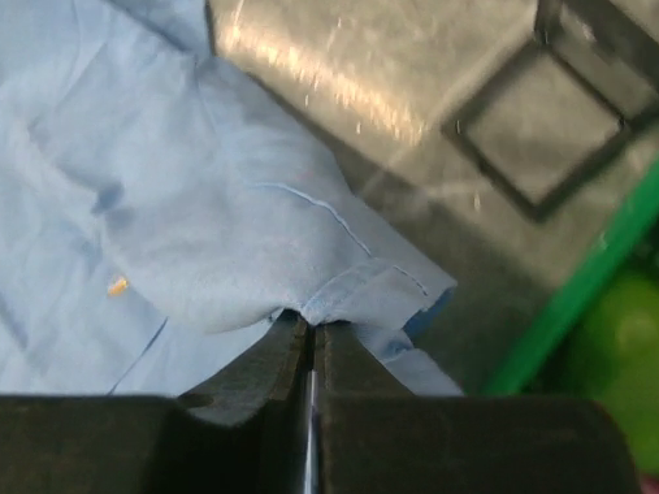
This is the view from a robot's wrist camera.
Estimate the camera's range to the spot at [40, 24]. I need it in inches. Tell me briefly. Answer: Estimated at 13.7 inches.
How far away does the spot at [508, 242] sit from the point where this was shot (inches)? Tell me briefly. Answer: Depth: 10.7 inches.
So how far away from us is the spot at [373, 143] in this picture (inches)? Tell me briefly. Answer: Close to 11.4 inches.
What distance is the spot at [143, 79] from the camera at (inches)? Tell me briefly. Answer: 12.3 inches.
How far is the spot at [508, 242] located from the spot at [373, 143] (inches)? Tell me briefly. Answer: approx 3.6 inches
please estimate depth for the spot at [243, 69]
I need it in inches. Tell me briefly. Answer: 12.3 inches from the camera.
